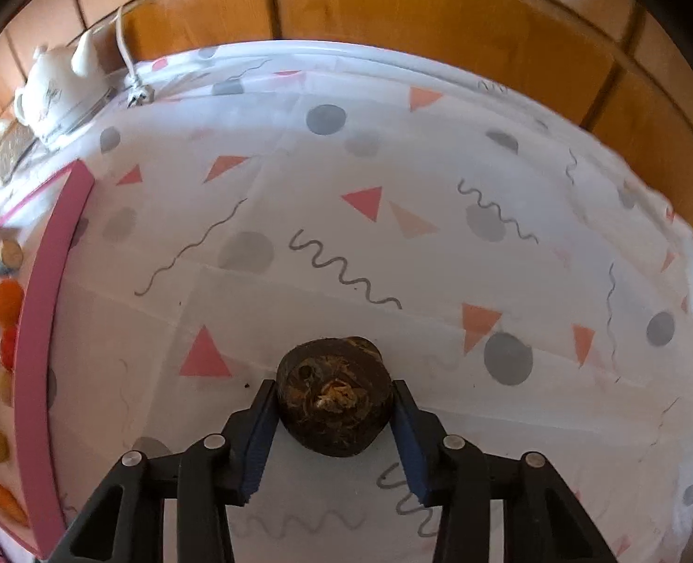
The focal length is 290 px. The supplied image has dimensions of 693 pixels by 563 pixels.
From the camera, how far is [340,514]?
9.2 cm

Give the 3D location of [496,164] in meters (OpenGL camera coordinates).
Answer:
(0.109, 0.088, -0.178)

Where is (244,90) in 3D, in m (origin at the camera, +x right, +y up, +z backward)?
(-0.082, 0.162, -0.191)

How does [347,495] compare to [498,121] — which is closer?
[347,495]

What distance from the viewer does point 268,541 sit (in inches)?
3.23

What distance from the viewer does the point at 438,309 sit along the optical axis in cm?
13.8

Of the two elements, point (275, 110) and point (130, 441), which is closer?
point (130, 441)

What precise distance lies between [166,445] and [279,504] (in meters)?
0.059

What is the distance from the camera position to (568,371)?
124mm

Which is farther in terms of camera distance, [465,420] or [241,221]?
[241,221]

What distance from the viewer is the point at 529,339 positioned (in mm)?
132

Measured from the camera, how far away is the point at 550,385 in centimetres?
12.0

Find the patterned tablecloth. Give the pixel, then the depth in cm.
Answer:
(387,171), 18.0 cm

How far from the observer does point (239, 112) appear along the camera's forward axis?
0.195 m

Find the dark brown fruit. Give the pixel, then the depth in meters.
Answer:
(335,395), 0.092 meters

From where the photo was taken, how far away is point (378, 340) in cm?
12.9

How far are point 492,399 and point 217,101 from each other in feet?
0.938

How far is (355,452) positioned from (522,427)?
0.087 metres

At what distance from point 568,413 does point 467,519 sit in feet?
0.405
